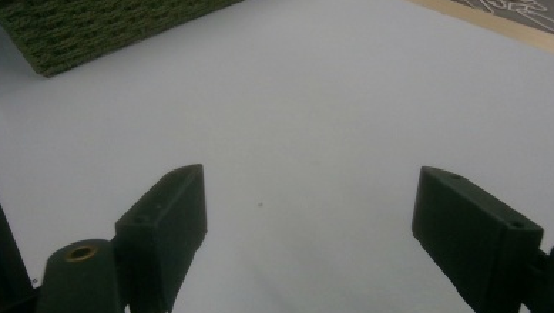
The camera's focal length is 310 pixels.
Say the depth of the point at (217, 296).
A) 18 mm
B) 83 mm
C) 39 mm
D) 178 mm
D
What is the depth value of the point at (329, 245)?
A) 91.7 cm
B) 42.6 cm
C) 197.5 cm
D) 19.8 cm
D
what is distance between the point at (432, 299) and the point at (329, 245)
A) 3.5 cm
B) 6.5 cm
B
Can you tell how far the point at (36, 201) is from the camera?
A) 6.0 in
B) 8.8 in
B
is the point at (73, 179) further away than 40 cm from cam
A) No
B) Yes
A
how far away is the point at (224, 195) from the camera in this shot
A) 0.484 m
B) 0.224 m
B
